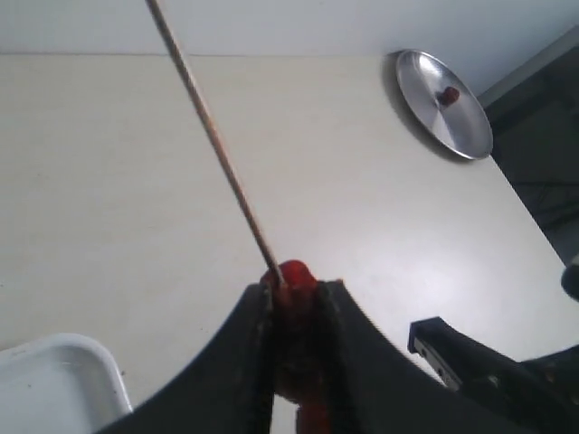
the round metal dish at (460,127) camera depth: 0.679 m
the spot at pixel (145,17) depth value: 0.358 m
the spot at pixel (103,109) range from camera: 0.344 m
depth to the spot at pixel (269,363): 0.100 m
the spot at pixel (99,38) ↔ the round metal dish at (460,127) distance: 0.524 m
